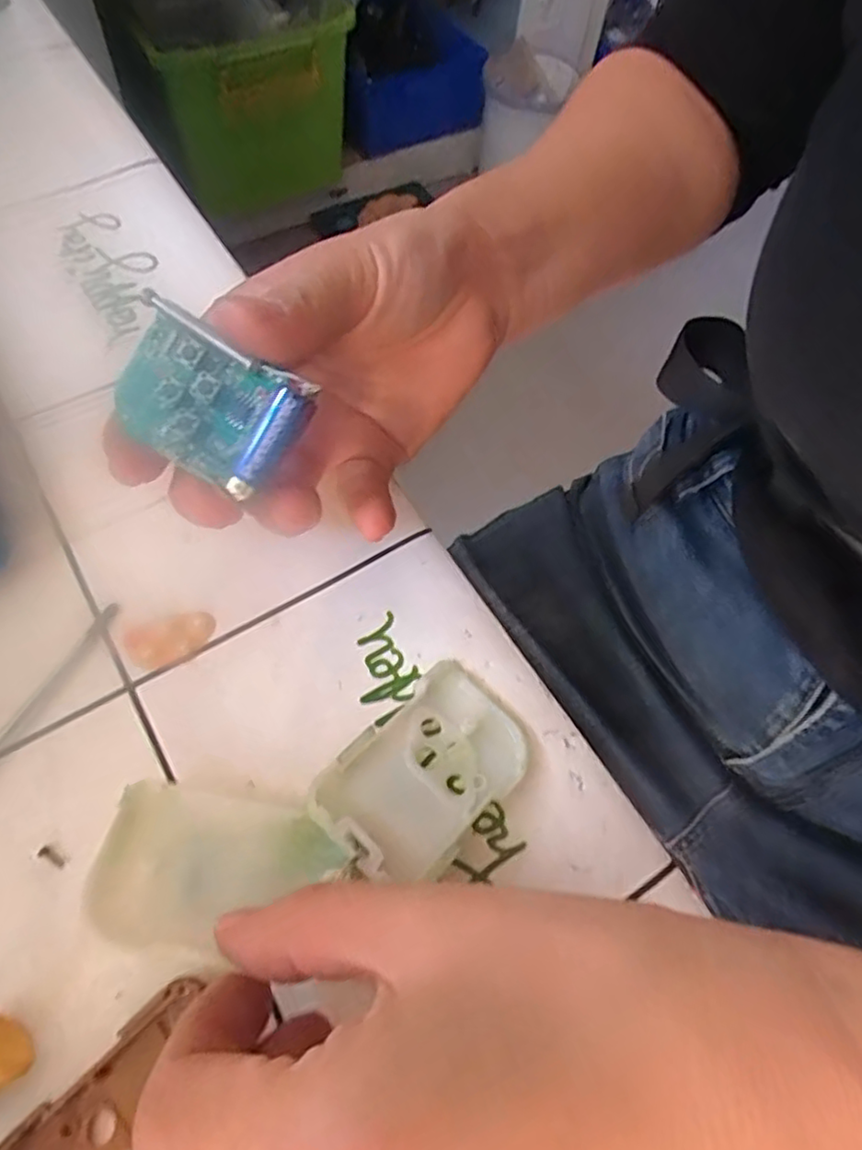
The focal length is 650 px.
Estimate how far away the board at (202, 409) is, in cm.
15.2
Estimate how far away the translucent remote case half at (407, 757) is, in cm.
17.6
